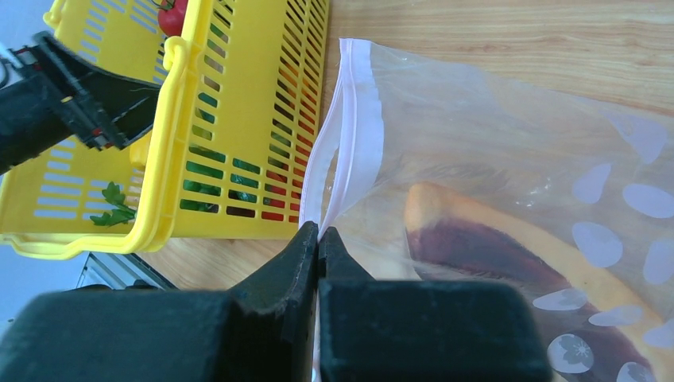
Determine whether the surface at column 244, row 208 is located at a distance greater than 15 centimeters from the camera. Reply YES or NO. YES
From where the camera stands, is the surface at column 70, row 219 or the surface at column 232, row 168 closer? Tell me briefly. The surface at column 232, row 168.
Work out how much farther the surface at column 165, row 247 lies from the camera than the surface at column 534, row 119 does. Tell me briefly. Roughly 28.0 centimeters.
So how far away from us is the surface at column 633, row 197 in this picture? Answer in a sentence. It's about 28.2 centimeters away.
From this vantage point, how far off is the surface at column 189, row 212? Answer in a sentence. I'd say 26.5 centimeters.
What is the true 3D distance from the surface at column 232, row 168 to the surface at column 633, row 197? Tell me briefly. Just about 34.5 centimeters.
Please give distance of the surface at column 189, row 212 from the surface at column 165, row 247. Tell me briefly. Straight line: 39.4 centimeters.
